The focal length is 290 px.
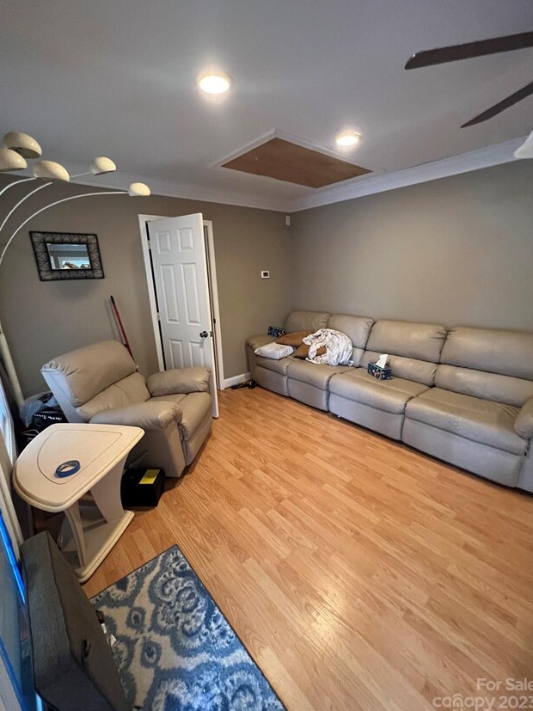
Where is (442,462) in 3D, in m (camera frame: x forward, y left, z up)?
(2.36, -1.43, -0.88)

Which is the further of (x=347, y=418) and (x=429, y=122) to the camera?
(x=347, y=418)

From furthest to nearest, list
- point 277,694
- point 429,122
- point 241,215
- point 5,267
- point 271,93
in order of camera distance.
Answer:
point 241,215, point 5,267, point 429,122, point 271,93, point 277,694

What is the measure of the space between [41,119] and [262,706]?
10.0ft

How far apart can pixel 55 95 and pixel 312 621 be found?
2.88 metres

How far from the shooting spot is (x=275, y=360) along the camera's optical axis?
142 inches

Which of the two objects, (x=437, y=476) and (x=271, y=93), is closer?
(x=271, y=93)

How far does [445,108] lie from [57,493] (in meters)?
2.95

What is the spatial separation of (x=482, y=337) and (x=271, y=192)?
9.19 feet

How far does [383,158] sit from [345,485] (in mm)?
2754

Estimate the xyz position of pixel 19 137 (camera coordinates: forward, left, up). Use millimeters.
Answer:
(1233, 1077, 950)

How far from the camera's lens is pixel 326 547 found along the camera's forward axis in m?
1.69

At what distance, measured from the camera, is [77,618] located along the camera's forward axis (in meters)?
0.87

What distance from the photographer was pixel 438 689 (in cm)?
113

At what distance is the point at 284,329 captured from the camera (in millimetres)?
4351

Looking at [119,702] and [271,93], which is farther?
[271,93]

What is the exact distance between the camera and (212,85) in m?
1.41

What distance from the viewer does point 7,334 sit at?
2.31m

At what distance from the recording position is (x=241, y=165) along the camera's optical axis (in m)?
2.53

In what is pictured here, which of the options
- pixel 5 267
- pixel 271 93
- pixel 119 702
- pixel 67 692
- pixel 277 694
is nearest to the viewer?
pixel 67 692

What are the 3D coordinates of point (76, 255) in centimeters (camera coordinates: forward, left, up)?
(259, 173, 91)

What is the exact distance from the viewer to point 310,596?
145 centimetres

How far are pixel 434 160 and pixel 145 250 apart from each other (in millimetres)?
2916
